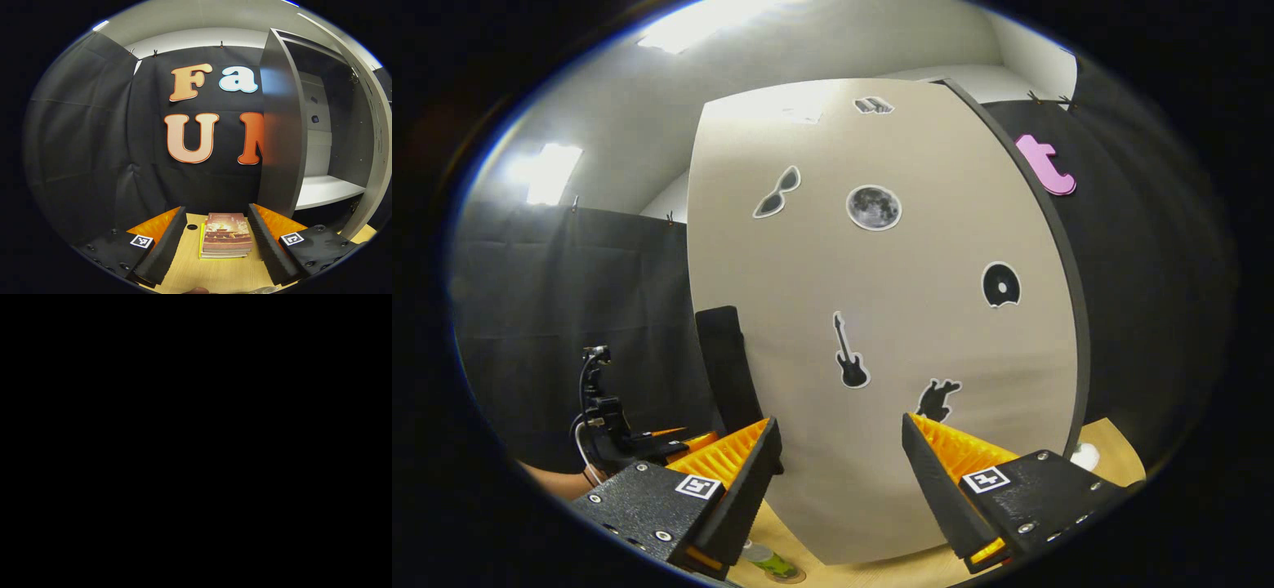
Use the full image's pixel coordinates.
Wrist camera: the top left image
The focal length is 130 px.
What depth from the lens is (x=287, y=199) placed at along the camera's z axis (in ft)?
0.76

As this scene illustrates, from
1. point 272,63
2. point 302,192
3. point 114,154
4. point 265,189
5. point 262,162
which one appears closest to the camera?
point 302,192

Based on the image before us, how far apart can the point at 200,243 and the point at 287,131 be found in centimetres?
54.9

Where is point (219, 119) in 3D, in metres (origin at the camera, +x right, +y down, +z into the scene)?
(0.122, -0.165, 0.662)

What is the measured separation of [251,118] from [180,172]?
515 mm

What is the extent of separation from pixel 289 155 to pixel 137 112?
0.85 metres

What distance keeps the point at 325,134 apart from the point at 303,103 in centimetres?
42.1

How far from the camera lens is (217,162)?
666 mm

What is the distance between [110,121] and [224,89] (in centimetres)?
71.4

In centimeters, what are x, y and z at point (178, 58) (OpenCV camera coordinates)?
(-16.5, -76.4, 77.3)

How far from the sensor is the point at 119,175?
67.7 cm

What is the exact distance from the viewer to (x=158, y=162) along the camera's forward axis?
794 mm

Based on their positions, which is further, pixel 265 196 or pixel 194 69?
pixel 194 69

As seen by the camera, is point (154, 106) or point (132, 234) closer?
point (132, 234)

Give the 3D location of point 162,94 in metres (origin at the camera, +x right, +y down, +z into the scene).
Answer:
(-0.233, -0.388, 0.771)

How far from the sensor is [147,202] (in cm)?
77.7

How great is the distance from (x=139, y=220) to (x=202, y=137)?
77.0 centimetres

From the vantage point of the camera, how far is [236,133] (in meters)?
0.64

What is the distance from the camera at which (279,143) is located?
1.081 feet

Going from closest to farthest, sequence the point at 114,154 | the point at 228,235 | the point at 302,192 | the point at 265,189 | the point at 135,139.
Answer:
the point at 302,192, the point at 228,235, the point at 265,189, the point at 114,154, the point at 135,139

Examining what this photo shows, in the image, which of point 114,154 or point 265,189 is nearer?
point 265,189

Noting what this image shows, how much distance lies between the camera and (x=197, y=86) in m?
0.72

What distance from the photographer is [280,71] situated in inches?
10.17
